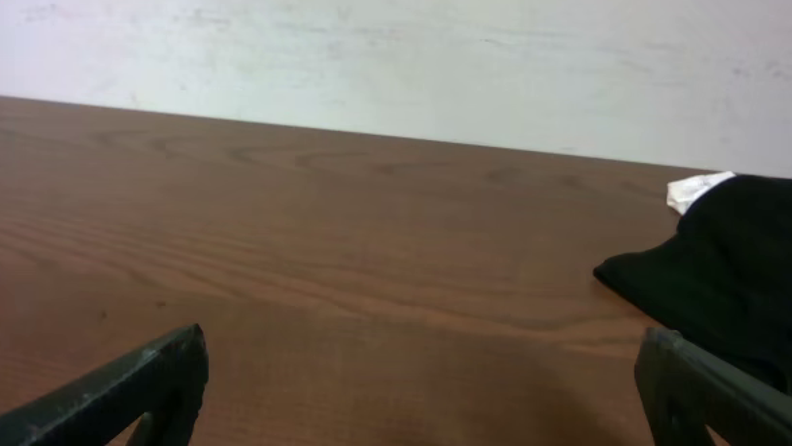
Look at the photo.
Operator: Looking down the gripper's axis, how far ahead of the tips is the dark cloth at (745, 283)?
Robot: 222 mm.
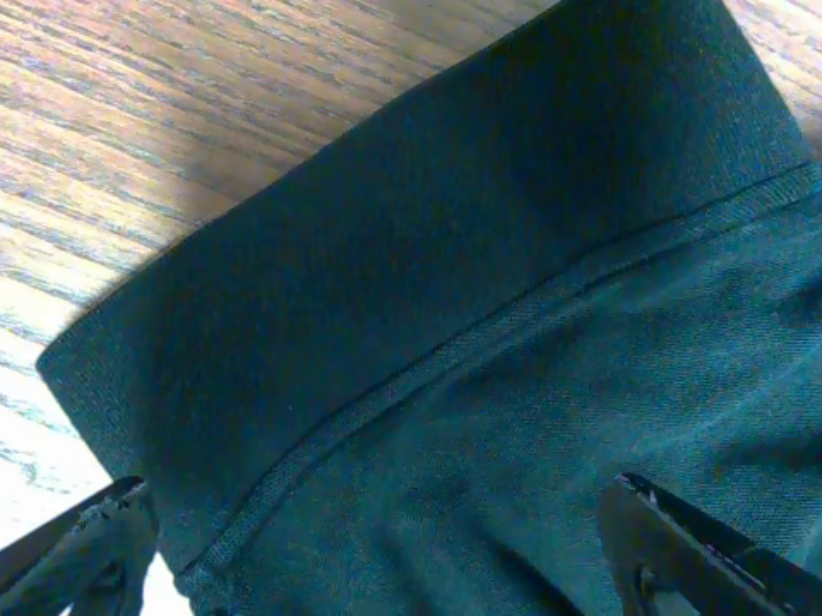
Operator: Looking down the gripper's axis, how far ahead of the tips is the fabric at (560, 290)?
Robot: 58 mm.
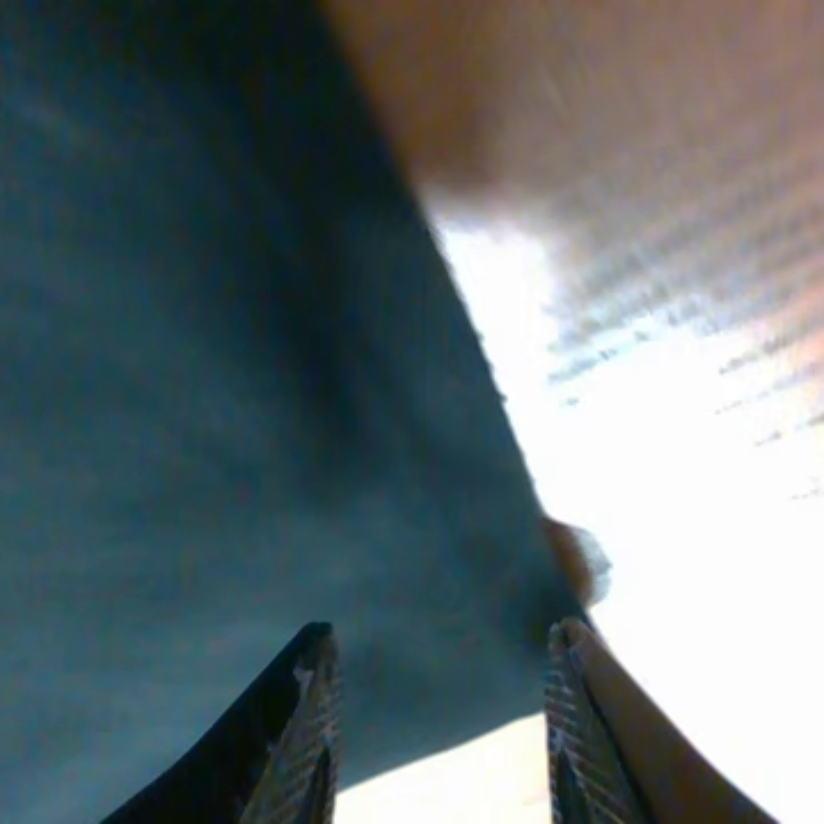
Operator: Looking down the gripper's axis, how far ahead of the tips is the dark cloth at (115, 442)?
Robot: 33 mm.
